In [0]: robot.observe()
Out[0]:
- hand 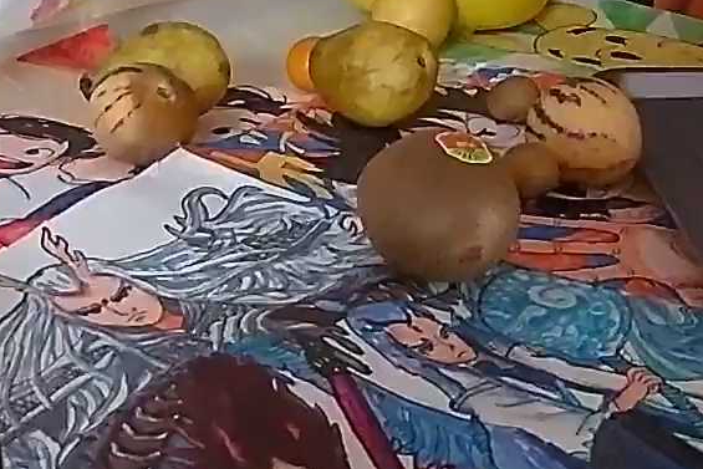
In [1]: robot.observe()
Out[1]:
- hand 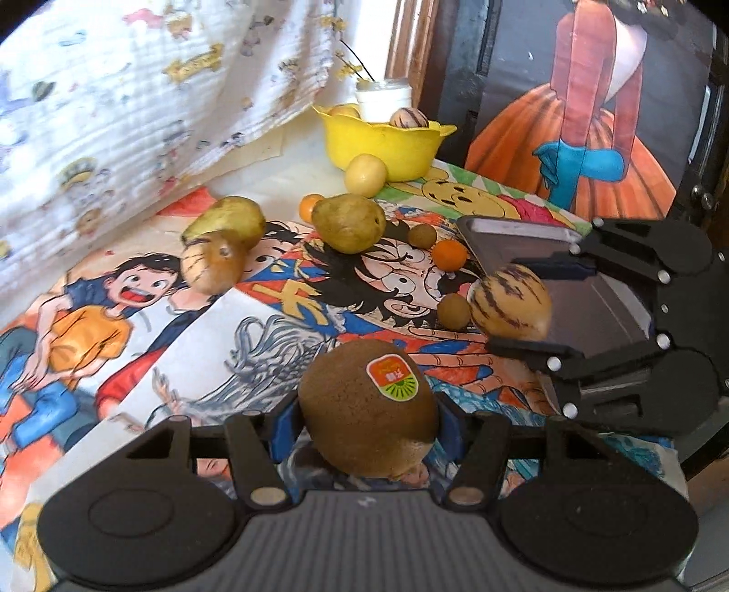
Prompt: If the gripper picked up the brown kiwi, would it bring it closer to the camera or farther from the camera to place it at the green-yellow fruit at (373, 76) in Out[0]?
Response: farther

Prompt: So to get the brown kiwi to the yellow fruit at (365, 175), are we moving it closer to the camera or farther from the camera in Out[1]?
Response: farther

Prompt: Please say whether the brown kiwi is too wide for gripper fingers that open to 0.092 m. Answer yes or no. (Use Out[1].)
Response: no

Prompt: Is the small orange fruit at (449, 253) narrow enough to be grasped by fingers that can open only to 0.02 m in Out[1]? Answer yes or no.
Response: no

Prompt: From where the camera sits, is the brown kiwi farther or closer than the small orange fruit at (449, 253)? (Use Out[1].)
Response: closer

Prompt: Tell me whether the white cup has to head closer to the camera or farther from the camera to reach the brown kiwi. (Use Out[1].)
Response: closer

